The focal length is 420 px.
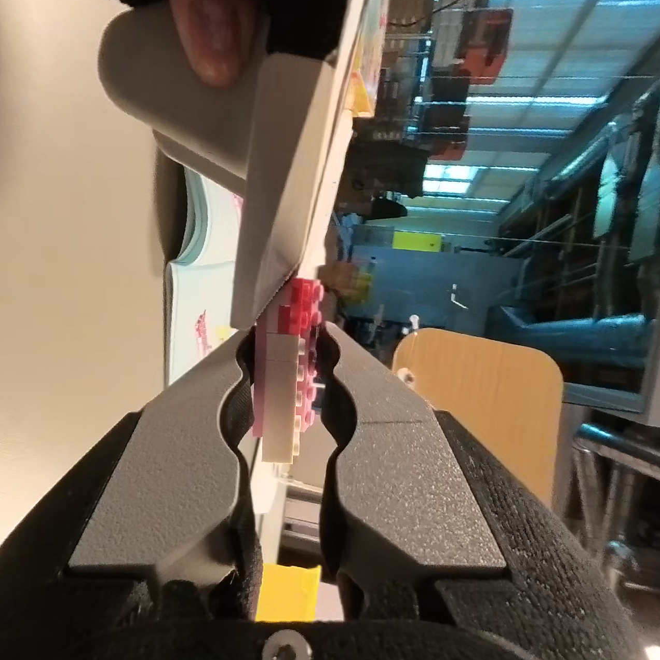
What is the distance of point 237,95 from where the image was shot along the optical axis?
0.337ft

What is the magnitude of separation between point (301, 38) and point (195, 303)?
0.678ft

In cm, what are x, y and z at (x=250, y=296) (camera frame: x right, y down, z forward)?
(-2.2, -0.8, 11.1)

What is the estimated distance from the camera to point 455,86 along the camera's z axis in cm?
410.3

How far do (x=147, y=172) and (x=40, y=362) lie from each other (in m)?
0.110

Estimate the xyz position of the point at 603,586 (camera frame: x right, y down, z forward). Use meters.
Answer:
(0.039, 0.038, 0.063)

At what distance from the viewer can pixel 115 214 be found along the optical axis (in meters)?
0.188

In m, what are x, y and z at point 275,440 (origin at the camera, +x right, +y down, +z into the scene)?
(-0.017, 0.034, 0.122)

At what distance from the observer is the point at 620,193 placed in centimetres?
422.7

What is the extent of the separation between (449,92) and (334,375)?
15.523 ft

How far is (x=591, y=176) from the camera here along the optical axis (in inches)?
200.31

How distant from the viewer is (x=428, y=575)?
0.062 m

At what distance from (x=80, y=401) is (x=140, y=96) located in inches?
5.21

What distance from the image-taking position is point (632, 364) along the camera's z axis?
3729 mm

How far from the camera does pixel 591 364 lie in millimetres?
4424

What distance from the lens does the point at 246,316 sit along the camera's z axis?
0.113 meters
